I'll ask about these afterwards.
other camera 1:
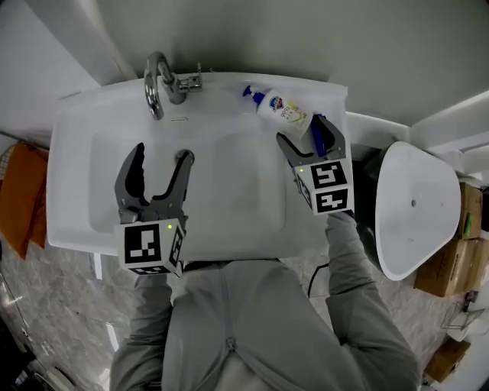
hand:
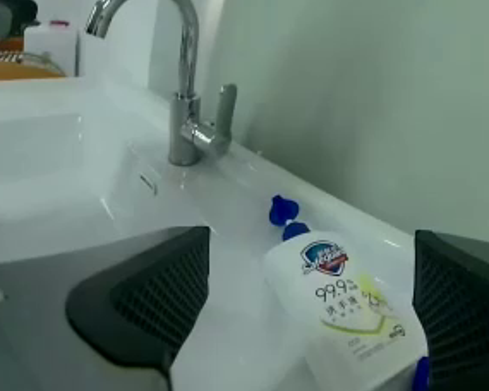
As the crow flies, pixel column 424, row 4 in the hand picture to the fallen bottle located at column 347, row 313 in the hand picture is 38.0 cm.
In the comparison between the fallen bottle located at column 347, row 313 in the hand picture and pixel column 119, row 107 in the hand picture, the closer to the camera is the fallen bottle located at column 347, row 313 in the hand picture.
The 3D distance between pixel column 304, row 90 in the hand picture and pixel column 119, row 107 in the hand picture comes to 41.2 cm.
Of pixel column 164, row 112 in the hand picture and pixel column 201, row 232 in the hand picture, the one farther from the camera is pixel column 164, row 112 in the hand picture.
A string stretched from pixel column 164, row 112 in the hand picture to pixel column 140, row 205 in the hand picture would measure 17.7 cm.
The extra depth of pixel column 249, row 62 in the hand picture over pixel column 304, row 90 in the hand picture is 7.8 cm.
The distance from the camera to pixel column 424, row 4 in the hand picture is 22.6 cm.
